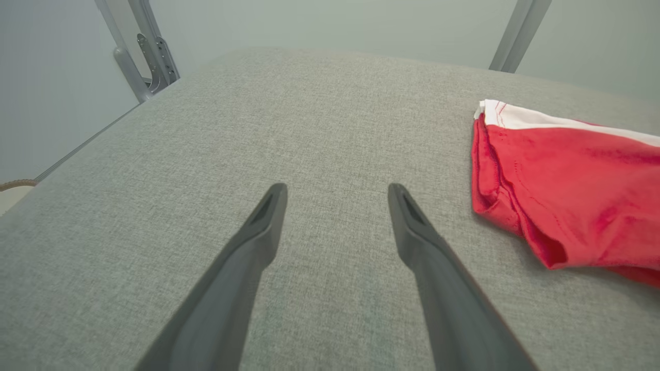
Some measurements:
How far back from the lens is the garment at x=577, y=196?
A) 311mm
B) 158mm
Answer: B
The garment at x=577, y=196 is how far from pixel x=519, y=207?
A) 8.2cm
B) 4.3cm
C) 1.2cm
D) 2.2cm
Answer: B
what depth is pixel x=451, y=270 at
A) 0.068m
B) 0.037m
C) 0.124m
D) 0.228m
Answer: A
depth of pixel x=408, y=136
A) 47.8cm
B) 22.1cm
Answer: B
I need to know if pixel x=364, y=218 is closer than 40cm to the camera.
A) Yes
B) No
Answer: A
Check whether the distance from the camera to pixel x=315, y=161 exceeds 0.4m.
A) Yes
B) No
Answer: B
